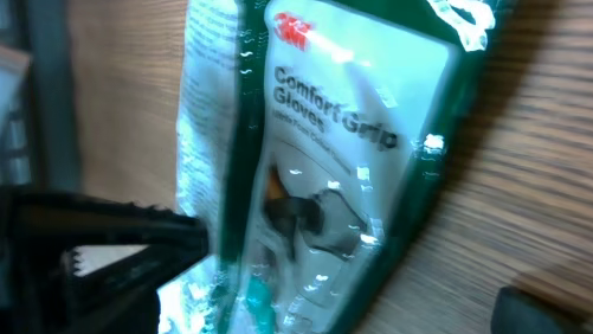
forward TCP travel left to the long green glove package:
4 cm.
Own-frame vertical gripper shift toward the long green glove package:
Up.
